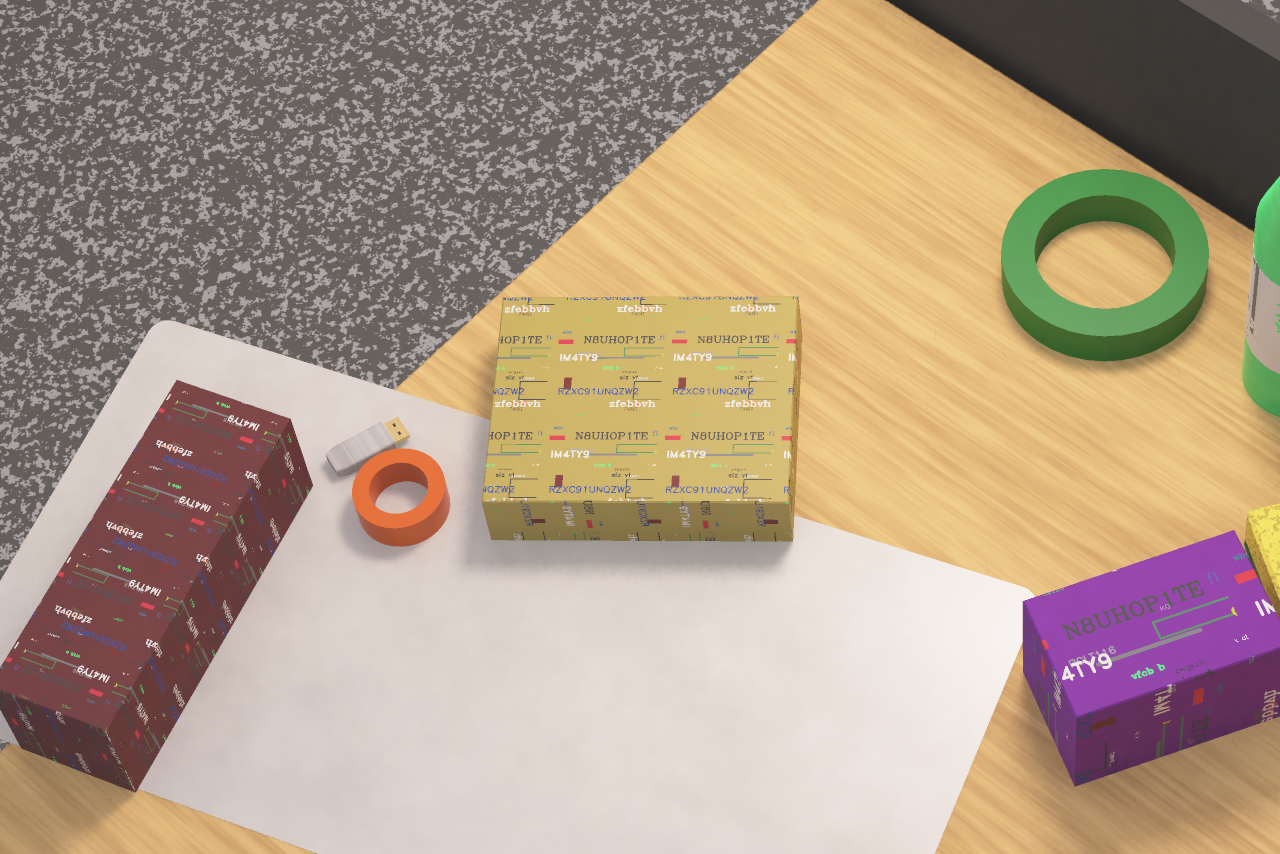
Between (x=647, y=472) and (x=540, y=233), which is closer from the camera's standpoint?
(x=647, y=472)

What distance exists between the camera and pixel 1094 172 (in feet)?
6.066

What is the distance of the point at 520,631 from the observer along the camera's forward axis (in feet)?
5.751

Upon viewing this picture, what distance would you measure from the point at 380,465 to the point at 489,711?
0.155 meters

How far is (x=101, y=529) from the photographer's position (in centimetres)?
173.1

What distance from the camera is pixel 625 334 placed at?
1.800 metres

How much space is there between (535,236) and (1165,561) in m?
1.183

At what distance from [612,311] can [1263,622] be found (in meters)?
0.398

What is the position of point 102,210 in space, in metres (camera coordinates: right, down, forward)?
(-0.453, -0.182, 2.822)

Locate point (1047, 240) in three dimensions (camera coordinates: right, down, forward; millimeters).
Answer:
(225, -103, 1852)

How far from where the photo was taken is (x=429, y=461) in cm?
179.3

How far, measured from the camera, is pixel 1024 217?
6.027ft

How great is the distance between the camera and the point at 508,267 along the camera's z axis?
2748mm

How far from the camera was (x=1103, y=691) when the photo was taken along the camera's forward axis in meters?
1.618

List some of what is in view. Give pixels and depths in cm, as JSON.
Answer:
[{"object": "box", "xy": [645, 419], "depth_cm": 176.9}, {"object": "plug", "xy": [366, 446], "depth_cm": 181.5}]

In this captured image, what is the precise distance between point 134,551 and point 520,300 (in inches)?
10.05

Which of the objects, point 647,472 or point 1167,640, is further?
point 647,472

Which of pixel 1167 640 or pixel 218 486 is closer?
pixel 1167 640
